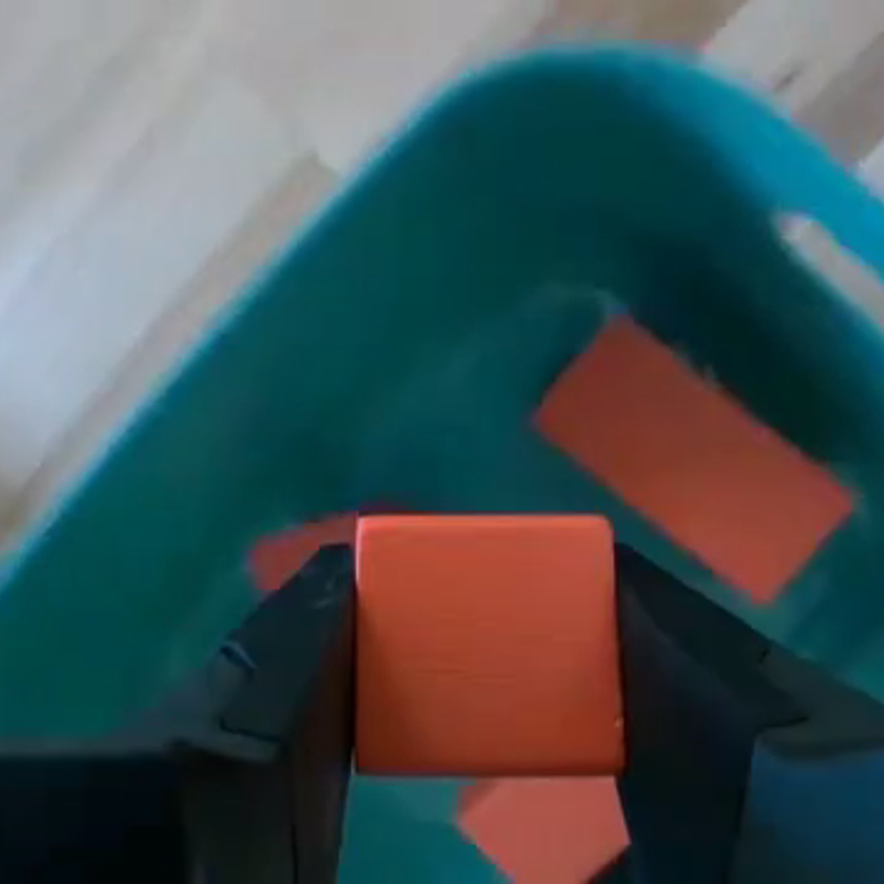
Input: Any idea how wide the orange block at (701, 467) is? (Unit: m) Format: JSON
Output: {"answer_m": 0.03}
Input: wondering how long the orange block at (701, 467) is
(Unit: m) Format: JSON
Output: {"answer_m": 0.06}
